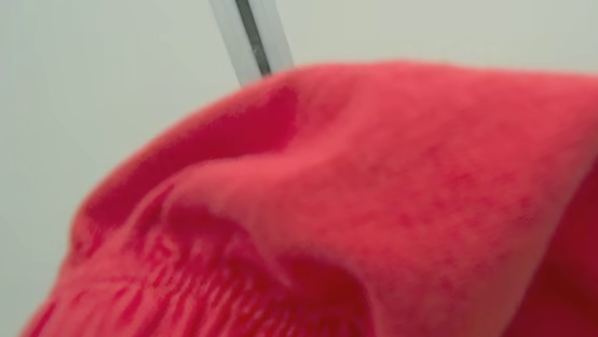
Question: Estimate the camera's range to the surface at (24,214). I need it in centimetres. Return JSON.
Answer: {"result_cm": 81}

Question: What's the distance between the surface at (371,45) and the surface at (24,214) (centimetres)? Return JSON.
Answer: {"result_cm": 56}

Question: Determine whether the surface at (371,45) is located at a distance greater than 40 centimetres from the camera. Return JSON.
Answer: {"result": true}

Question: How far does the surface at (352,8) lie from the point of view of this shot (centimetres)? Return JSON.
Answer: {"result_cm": 80}

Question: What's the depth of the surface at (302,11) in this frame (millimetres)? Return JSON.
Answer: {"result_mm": 798}

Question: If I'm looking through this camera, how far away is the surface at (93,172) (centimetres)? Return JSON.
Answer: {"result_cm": 80}

